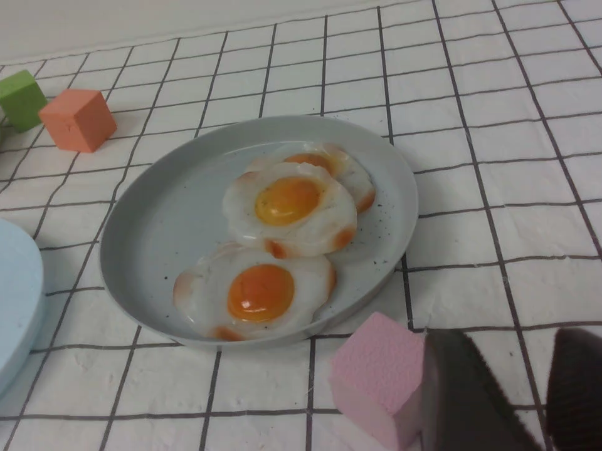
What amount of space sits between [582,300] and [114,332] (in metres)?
0.237

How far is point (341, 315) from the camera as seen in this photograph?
0.276 m

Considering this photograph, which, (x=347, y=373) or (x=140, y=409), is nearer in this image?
(x=347, y=373)

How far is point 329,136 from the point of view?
0.382 meters

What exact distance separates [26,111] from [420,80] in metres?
0.328

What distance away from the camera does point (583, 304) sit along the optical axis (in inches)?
10.55

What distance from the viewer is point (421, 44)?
467 millimetres

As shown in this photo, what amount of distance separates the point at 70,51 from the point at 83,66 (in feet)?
0.142

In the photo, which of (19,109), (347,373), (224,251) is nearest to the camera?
(347,373)

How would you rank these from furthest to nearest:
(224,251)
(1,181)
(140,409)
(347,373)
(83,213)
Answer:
(1,181), (83,213), (224,251), (140,409), (347,373)

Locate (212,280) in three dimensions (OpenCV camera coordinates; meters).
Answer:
(-0.049, 0.030, 0.311)

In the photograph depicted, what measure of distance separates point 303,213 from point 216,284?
62 mm

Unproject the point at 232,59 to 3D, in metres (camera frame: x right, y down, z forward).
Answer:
(-0.062, -0.149, 0.512)

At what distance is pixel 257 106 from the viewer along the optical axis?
17.68 inches

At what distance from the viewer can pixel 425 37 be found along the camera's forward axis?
474 millimetres

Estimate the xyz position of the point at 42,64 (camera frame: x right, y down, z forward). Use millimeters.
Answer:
(-266, -166, 583)

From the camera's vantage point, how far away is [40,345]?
0.310 m

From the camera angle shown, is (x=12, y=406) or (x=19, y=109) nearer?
(x=12, y=406)

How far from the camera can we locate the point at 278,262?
312 mm

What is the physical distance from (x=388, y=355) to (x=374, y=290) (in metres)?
0.063

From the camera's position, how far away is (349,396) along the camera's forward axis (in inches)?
9.07

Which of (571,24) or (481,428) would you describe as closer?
(481,428)

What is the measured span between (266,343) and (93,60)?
1.362 feet
